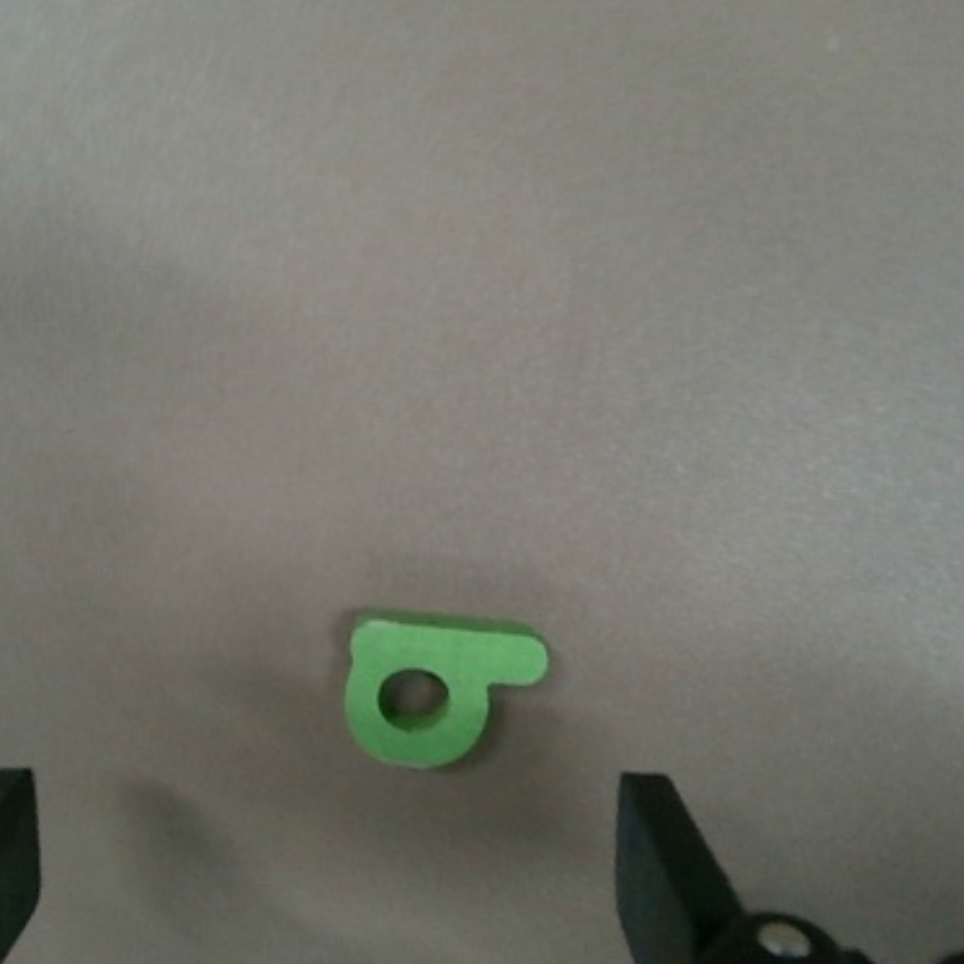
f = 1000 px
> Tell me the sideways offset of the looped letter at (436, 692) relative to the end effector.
1.8 cm to the right
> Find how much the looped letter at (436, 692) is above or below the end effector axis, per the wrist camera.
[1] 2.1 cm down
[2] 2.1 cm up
2
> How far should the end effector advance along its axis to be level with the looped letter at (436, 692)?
0.7 cm
